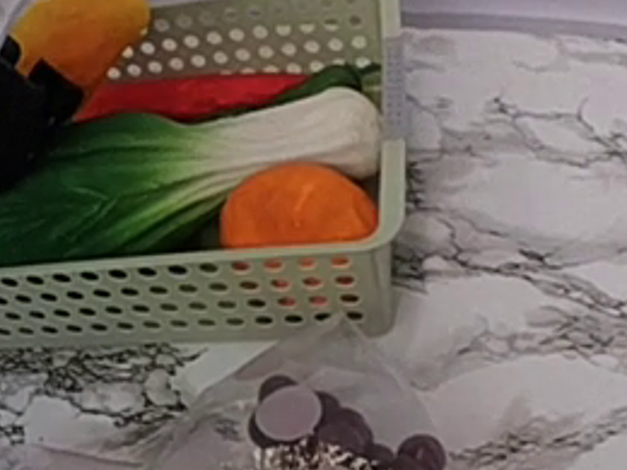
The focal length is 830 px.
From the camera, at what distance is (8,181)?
365 millimetres

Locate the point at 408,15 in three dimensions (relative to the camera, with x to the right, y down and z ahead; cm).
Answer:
(7.1, -16.1, 59.4)

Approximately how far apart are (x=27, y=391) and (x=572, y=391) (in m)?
0.288

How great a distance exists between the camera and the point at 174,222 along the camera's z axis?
1.394 ft

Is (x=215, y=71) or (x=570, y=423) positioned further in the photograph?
(x=215, y=71)

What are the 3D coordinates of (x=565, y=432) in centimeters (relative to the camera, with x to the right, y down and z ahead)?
(11.8, 8.8, 36.5)

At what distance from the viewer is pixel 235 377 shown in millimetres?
362

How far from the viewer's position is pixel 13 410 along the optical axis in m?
0.427

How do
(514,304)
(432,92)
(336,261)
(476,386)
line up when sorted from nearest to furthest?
(336,261), (476,386), (514,304), (432,92)

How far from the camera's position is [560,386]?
381mm

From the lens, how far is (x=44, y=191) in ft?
1.307

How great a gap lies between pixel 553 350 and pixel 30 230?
0.867 ft

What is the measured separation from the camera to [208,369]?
423mm

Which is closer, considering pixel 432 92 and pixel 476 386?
pixel 476 386

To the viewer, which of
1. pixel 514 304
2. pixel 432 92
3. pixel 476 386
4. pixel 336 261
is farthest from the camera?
pixel 432 92

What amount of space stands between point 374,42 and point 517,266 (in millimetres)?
168

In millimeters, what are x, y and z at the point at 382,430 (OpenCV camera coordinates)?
(30, 84, 351)

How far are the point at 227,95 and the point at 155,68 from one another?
57mm

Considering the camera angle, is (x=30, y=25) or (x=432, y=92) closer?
(x=30, y=25)

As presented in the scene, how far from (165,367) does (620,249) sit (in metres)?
0.251

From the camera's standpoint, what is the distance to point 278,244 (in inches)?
15.32

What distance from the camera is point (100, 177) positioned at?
0.407 meters

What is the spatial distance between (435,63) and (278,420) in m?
0.307
